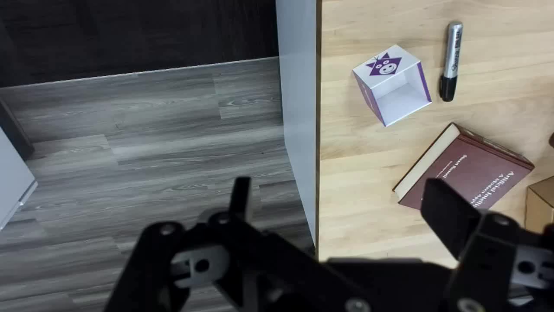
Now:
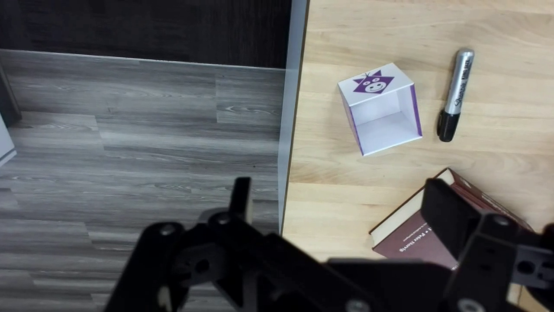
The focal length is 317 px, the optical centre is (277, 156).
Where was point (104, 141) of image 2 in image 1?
[117, 156]
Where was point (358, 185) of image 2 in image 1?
[378, 151]
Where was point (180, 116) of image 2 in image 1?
[185, 119]
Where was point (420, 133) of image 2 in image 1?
[429, 100]
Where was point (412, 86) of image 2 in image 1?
[419, 63]
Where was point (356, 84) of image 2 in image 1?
[370, 68]
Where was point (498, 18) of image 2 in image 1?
out of view
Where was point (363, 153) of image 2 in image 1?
[385, 125]
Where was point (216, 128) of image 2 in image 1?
[221, 124]
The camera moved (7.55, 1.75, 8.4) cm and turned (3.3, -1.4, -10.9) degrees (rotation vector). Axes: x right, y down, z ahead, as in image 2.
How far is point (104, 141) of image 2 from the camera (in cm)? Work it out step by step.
In image 1: (117, 156)
Lens distortion: small
Without the rotation = (117, 156) rotated by (-3.3, 1.4, 10.9) degrees = (128, 145)
Disparity in x = 128 - 104 = 24 px
Pixels from centre = 128 - 277 = -149 px
Depth = (focal length * move right - pixels from centre * move ahead) / disparity = (317 * 7.55 - (-149) * 8.4) / 24 = (2393.35 - (-1251.6)) / 24 = 3644.95 / 24 = 151.9 cm
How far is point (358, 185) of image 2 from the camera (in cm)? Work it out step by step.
In image 1: (378, 151)
Lens distortion: small
Without the rotation = (378, 151) rotated by (-3.3, 1.4, 10.9) degrees = (384, 189)
Disparity in x = 384 - 358 = 26 px
Pixels from centre = 384 - 277 = 107 px
Depth = (focal length * move right - pixels from centre * move ahead) / disparity = (317 * 7.55 - 107 * 8.4) / 26 = (2393.35 - 898.8) / 26 = 1494.55 / 26 = 57.5 cm
